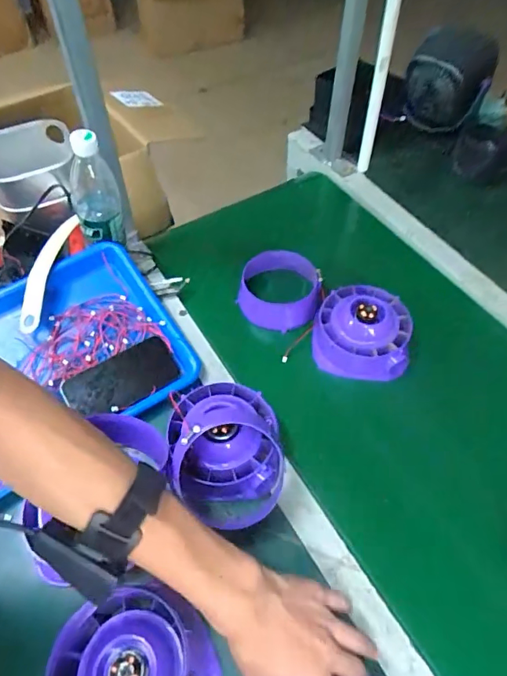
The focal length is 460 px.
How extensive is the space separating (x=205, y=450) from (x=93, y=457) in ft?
0.726

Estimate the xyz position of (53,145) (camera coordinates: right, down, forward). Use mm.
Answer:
(-347, -333, 795)

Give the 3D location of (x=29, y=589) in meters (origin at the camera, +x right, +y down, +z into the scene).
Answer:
(-0.260, 0.293, 0.535)

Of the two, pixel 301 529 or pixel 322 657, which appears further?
pixel 301 529

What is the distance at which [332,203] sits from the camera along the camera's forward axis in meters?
0.855

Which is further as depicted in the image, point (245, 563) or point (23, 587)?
point (23, 587)

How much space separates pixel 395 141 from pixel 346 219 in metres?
0.179

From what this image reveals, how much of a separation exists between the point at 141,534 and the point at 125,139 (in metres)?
0.916

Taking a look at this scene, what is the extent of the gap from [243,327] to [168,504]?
2.139 ft

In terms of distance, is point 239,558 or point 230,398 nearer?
point 239,558

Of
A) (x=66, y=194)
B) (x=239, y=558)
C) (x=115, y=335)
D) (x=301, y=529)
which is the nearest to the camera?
(x=239, y=558)

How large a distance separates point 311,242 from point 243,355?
270 mm

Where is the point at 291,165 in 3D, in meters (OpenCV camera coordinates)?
(0.084, -0.380, 1.012)

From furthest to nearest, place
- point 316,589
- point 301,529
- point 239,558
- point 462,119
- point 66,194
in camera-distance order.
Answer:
point 462,119 → point 66,194 → point 301,529 → point 316,589 → point 239,558

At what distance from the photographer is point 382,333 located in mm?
630

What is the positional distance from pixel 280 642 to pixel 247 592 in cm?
5.0

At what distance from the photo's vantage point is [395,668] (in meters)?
0.443

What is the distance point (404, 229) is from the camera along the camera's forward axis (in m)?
0.784

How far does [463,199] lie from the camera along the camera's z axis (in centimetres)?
88.9

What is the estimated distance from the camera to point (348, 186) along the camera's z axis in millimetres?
879

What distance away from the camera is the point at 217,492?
0.542 metres

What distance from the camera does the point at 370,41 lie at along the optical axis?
81.8cm

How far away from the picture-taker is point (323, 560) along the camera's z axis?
50.2 cm
